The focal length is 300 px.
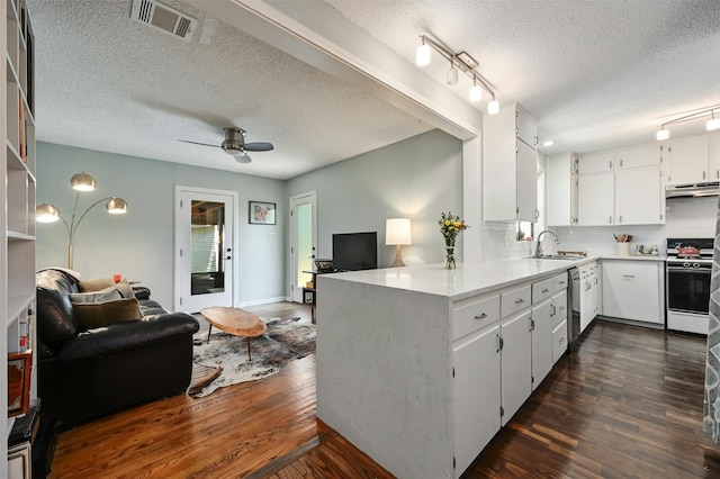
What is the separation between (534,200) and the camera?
3.47 metres

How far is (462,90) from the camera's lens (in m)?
2.75

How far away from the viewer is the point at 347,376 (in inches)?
70.7

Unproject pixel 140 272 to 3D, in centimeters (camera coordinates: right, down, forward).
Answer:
(-344, 52, 466)

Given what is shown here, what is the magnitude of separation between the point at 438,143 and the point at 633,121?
7.10 ft

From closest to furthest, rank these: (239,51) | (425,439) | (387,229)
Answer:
(425,439) → (239,51) → (387,229)

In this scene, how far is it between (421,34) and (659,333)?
14.5 feet

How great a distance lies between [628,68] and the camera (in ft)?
7.79

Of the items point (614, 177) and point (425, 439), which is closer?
point (425, 439)

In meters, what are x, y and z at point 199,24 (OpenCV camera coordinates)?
(-1.01, -1.36, 1.88)

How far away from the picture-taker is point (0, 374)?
88cm

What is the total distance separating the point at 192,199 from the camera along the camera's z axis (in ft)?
16.9

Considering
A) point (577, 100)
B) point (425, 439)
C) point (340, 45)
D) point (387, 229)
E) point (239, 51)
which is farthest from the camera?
point (387, 229)

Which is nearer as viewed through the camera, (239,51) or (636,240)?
(239,51)

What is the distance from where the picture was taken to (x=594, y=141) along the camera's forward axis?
4.04m

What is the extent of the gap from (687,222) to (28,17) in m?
6.81

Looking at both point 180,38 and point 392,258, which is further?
point 392,258

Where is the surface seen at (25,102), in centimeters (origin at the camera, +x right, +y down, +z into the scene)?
(-170, -69, 151)

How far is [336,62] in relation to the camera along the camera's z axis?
1837mm

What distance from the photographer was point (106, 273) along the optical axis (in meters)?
4.39

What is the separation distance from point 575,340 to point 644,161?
294cm

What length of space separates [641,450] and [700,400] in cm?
99

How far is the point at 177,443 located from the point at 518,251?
395 cm
